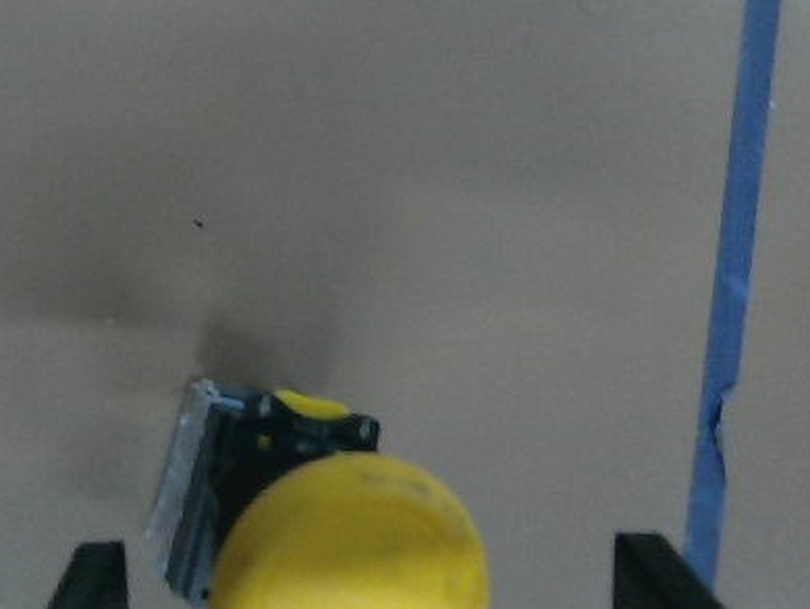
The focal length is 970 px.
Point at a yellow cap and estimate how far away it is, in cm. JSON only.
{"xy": [347, 603], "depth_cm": 12.4}
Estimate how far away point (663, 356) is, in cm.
22.5
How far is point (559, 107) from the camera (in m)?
0.218
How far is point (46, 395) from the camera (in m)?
0.189
